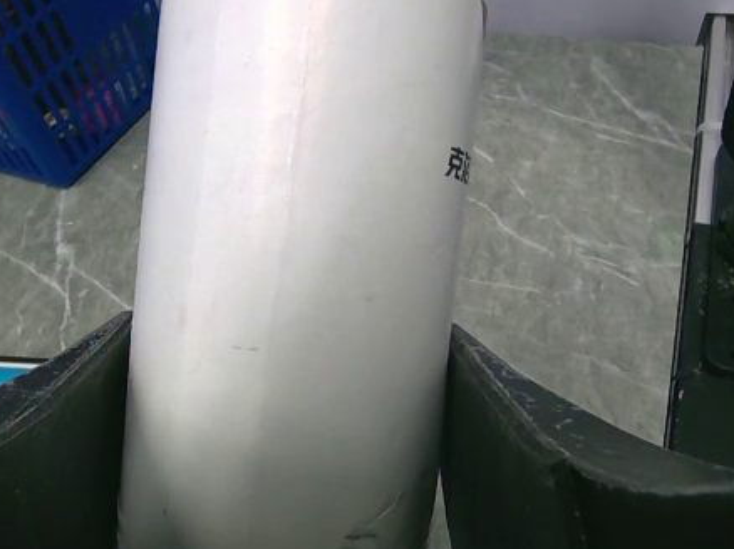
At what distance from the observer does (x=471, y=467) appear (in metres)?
0.111

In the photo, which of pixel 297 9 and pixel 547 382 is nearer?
pixel 297 9

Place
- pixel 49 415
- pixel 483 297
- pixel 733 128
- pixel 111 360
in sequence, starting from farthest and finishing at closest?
1. pixel 483 297
2. pixel 733 128
3. pixel 111 360
4. pixel 49 415

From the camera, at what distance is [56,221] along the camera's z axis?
521 mm

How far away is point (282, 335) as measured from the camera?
0.322 feet

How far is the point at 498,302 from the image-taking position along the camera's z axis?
1.389 ft

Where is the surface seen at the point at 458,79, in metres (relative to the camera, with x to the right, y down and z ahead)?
(0.015, -0.033, 0.110)

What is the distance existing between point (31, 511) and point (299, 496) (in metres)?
0.037

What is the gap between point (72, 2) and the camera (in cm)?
48.1

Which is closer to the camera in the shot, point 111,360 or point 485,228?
point 111,360

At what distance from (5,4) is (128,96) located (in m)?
0.155

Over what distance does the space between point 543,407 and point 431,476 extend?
3.1cm

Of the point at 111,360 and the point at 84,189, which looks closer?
the point at 111,360

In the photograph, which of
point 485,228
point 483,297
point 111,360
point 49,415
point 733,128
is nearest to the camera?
point 49,415

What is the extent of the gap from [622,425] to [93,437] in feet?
1.047

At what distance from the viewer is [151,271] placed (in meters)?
0.107

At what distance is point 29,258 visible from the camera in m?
0.496

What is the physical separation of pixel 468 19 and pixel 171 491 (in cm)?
9.1

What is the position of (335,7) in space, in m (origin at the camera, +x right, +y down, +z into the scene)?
(-0.005, -0.040, 0.097)

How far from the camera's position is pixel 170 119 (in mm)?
105

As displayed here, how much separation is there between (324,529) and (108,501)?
41 millimetres

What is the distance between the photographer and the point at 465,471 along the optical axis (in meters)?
0.115

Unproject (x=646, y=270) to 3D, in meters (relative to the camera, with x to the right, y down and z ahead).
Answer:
(0.177, -0.003, 0.430)
